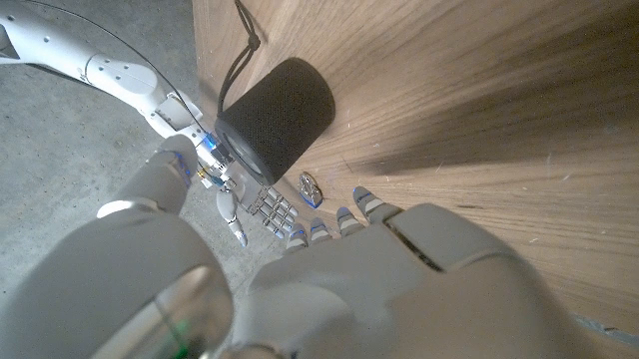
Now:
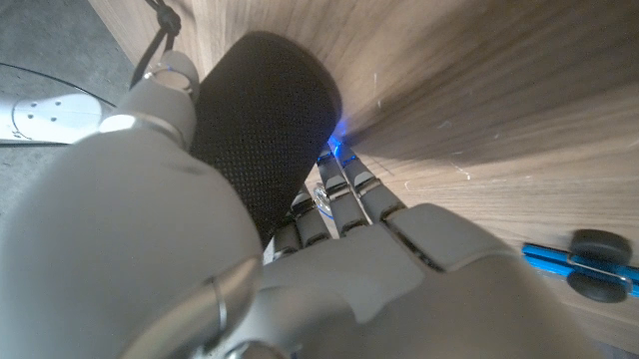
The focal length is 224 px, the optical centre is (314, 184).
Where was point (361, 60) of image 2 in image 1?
[345, 97]
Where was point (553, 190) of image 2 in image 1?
[424, 192]
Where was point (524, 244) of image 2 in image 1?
hidden
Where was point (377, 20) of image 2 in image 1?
[354, 84]
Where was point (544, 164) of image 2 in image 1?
[418, 174]
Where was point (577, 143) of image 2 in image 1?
[425, 164]
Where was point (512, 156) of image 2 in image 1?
[406, 166]
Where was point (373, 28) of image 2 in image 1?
[352, 86]
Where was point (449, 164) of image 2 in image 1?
[382, 167]
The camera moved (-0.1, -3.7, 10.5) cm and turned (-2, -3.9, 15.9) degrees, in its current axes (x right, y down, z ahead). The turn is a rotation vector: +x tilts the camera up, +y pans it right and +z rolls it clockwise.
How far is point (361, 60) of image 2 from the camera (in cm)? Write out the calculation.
In image 1: (345, 97)
Lens distortion: small, but non-square pixels can throw off triangulation
Estimated depth ~ 10.6 cm
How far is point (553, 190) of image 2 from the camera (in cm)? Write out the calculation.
In image 1: (424, 192)
Lens distortion: small
With the camera's turn undone = (424, 192) rotated by (2, 3.9, -15.9) degrees = (440, 151)
Disparity in x = 440 - 553 = -113 px
Pixels from centre = 440 - 314 = 126 px
Depth = (focal length * move right - pixels from centre * move ahead) / disparity = (224 * (-0.1) - 126 * 10.5) / (-113) = (-22.4 - 1323) / (-113) = -1345.4 / (-113) = 11.9 cm
